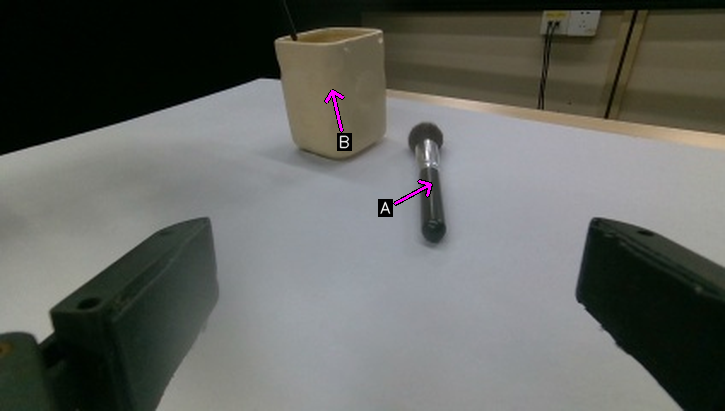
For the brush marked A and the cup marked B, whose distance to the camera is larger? The cup is farther.
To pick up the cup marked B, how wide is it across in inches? My estimate is 4 in.
